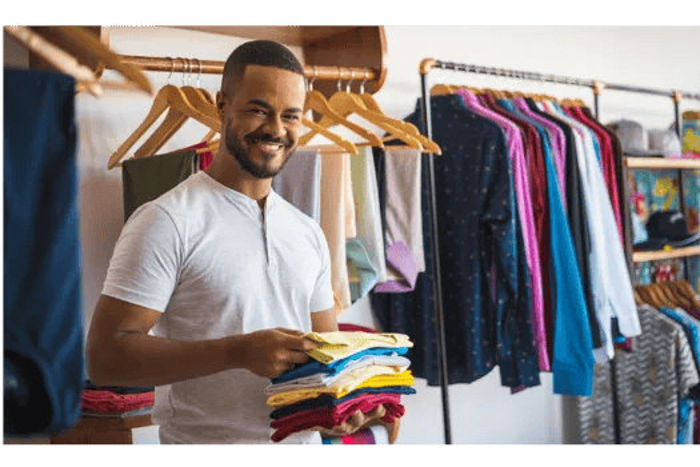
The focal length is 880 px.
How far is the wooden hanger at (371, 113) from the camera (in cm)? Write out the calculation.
Opposite edges: (300, 140), (437, 145)
True size ≈ 33.3 cm
Size in the image = √((437 − 300)² + (145 − 140)²) = 137 px
Depth = focal length × true size ÷ size in the image = 880 × 33.3 ÷ 137 = 213.9 cm
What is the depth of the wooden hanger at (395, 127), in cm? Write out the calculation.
Opposite edges: (351, 93), (440, 153)
True size ≈ 26.6 cm
Size in the image = √((440 − 351)² + (153 − 93)²) = 107 px
Depth = focal length × true size ÷ size in the image = 880 × 26.6 ÷ 107 = 218.8 cm
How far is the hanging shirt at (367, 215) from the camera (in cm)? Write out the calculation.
Opposite edges: (362, 148), (377, 281)
True size ≈ 31.7 cm
Size in the image = √((377 − 362)² + (281 − 148)²) = 134 px
Depth = focal length × true size ÷ size in the image = 880 × 31.7 ÷ 134 = 208.2 cm
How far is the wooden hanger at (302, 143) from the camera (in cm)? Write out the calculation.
Opposite edges: (207, 143), (357, 147)
True size ≈ 33.0 cm
Size in the image = √((357 − 207)² + (147 − 143)²) = 150 px
Depth = focal length × true size ÷ size in the image = 880 × 33.0 ÷ 150 = 193.6 cm
